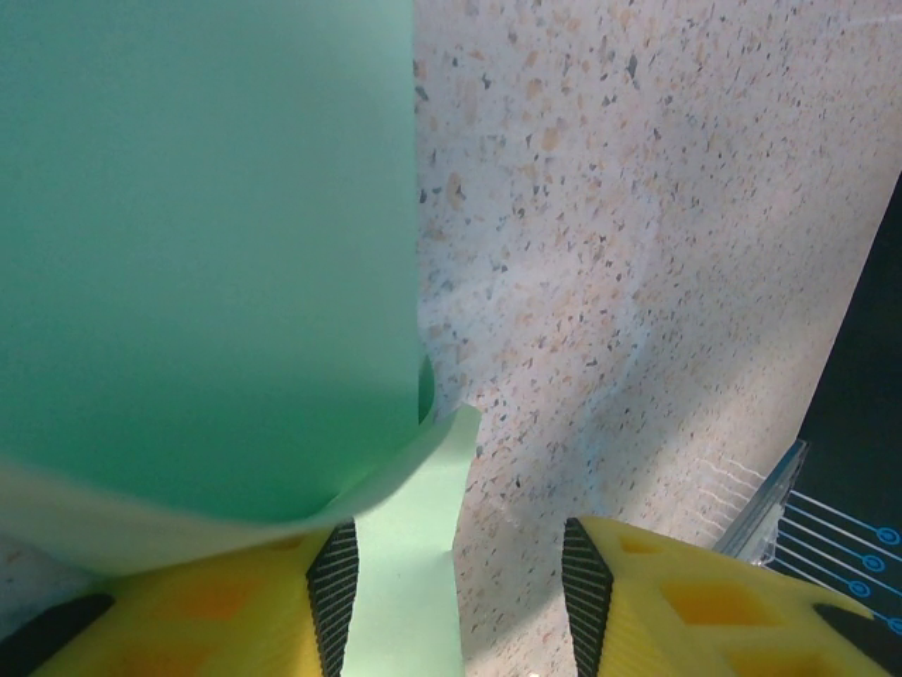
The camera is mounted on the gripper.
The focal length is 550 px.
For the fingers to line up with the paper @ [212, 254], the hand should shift 3 cm left.
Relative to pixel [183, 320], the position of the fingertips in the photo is lower.
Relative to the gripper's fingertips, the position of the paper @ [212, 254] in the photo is higher.
